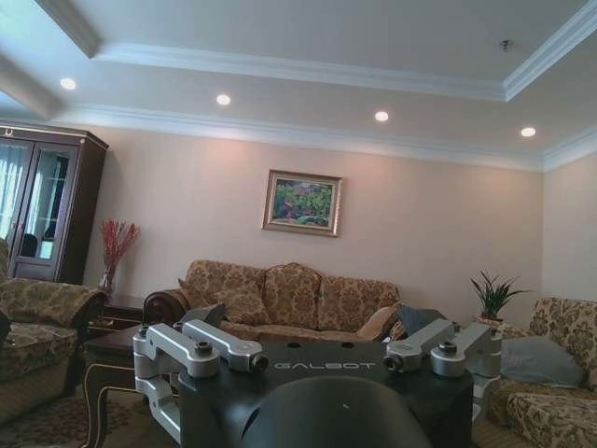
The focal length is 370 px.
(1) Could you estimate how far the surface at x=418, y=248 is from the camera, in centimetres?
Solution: 390.7 cm
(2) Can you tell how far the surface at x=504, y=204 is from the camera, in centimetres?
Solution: 398.0 cm
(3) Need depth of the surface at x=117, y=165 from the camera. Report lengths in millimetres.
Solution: 4033 mm
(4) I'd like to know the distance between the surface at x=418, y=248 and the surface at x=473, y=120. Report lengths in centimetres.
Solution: 138.0 cm
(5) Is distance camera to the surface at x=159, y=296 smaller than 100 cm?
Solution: no
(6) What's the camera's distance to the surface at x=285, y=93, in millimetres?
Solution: 3380 mm
